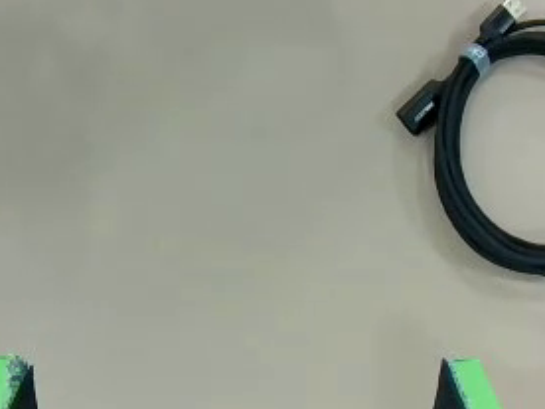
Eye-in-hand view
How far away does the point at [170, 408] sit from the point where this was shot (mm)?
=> Roughly 377 mm from the viewpoint.
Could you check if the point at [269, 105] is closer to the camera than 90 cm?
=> Yes.
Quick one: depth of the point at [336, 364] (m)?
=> Estimated at 0.385 m.
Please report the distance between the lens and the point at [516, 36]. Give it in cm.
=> Depth: 40.3 cm.
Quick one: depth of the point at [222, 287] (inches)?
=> I'd estimate 15.3 in.
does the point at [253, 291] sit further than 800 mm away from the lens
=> No.
